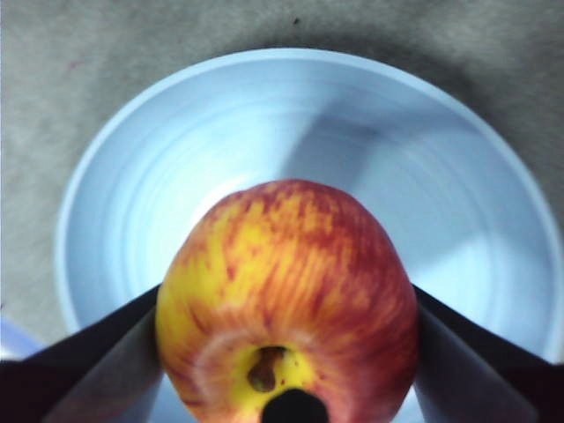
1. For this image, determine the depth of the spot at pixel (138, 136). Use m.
0.158 m
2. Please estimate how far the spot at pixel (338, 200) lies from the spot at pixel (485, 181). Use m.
0.087 m
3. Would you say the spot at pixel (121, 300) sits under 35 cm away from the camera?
Yes
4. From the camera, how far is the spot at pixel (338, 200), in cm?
9.4 cm
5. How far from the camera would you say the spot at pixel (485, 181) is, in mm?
153 mm
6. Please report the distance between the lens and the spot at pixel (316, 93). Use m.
0.148 m
